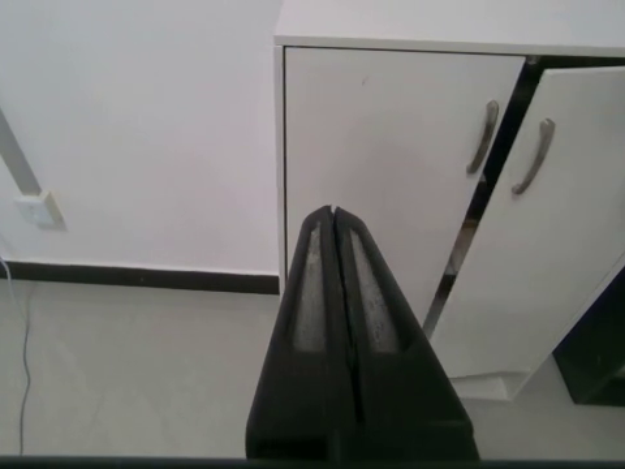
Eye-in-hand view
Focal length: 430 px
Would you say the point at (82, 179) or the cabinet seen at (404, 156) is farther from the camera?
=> point at (82, 179)
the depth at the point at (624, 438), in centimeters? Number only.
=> 84.0
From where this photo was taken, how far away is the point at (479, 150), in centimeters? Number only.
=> 45.2
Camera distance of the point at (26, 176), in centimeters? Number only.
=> 79.3
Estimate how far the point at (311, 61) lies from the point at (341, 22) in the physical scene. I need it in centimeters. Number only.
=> 4.6
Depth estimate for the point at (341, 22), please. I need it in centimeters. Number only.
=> 39.3
